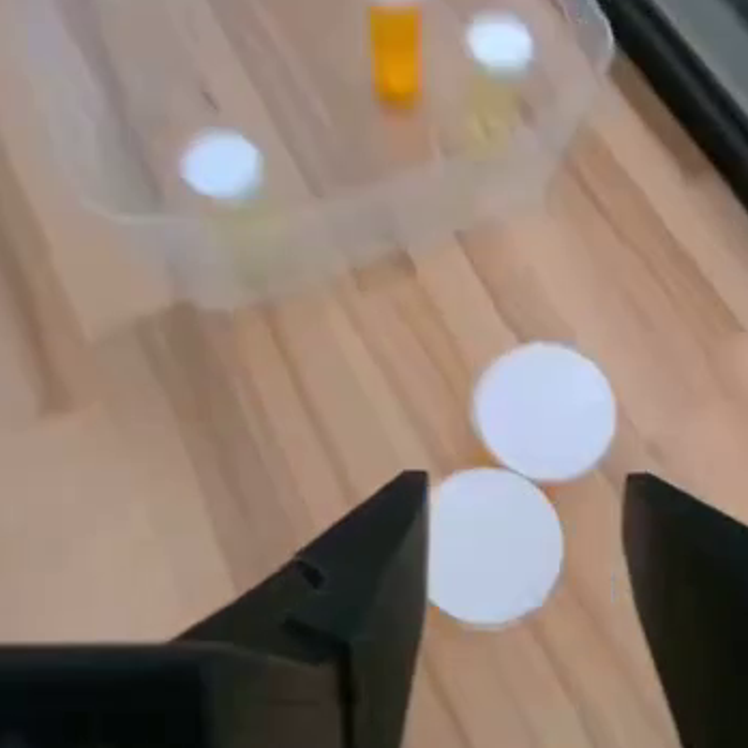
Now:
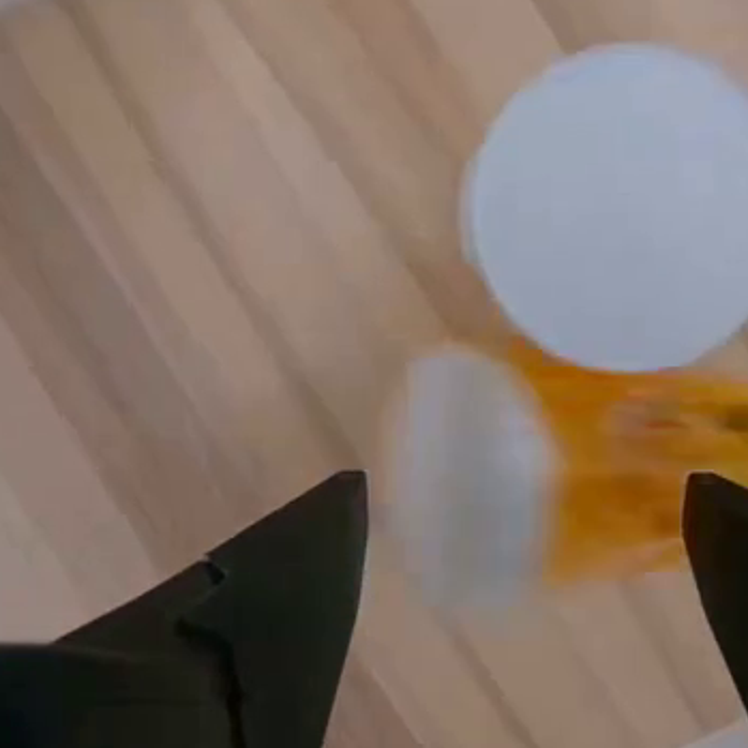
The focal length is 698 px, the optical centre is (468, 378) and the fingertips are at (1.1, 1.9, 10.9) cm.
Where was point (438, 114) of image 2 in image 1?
[452, 372]
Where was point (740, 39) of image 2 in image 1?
[613, 352]
